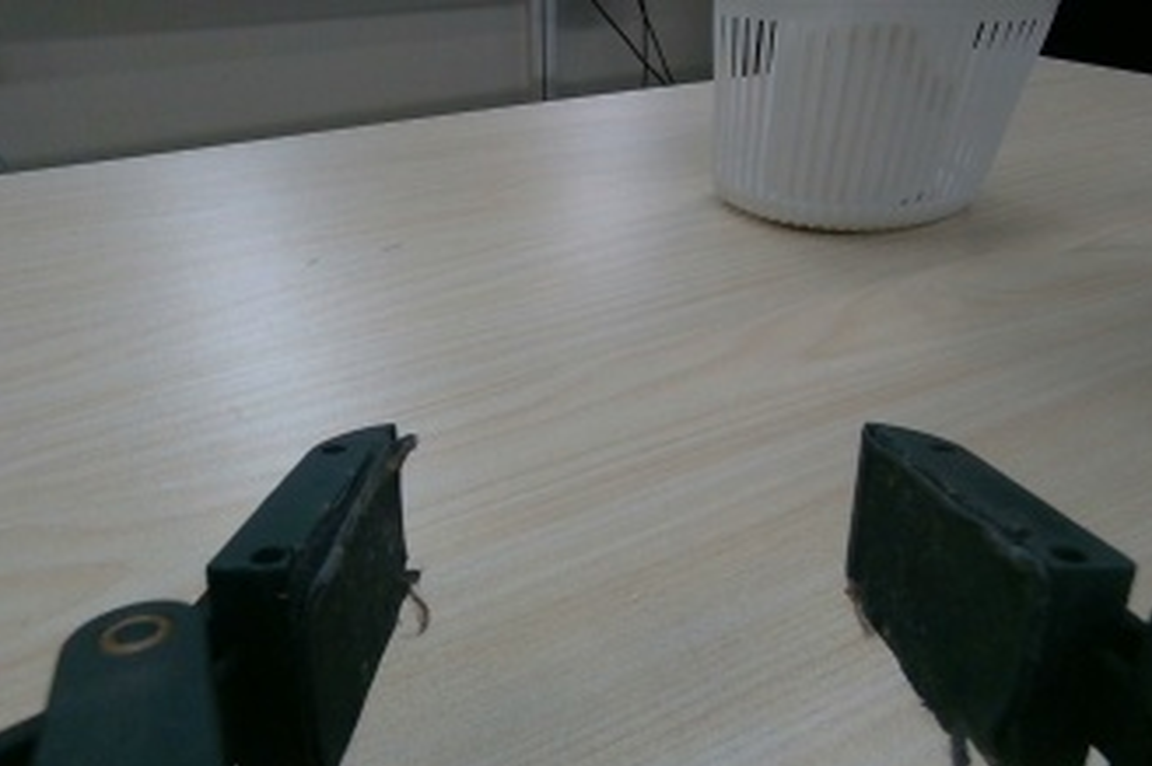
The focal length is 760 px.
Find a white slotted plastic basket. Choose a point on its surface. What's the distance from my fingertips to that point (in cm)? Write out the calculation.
Where the fingertips would meet: pixel (632, 470), depth: about 11.4 cm
White slotted plastic basket: pixel (870, 103), depth: about 31.7 cm
Forward = object depth - fingertip depth = 31.7 - 11.4 = 20.3 cm
Right of the fingertips: about 11.7 cm
Down from the fingertips: about -14.1 cm
Total distance = sqrt(forward^2 + right^2 + down^2) = sqrt(20.3^2 + 11.7^2 + (-14.1)^2) = 27.3 cm
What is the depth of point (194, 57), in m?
1.35
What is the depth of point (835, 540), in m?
0.19
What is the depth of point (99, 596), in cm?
17.6
